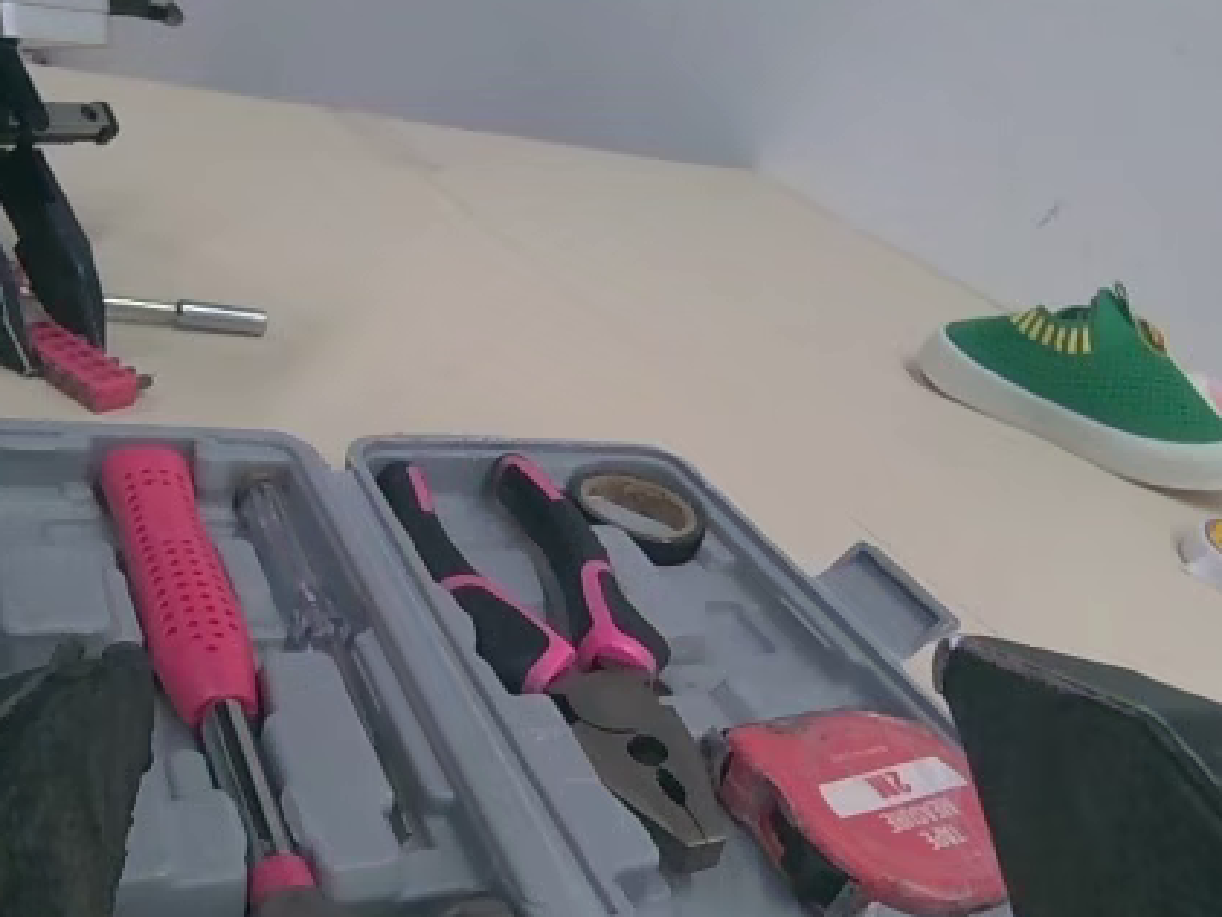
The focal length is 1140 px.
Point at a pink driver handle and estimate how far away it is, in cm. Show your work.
Position in the image: (187, 599)
Edges: (135, 598), (224, 572)
Apparent size = √((224 - 135)² + (598 - 572)²) = 93 px
Real size ≈ 2.1 cm
Depth = focal length × real size / apparent size = 1140 × 2.1 / 93 = 25.7 cm
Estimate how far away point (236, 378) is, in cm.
39.3
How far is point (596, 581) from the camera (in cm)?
29.2
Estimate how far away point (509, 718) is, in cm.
24.3
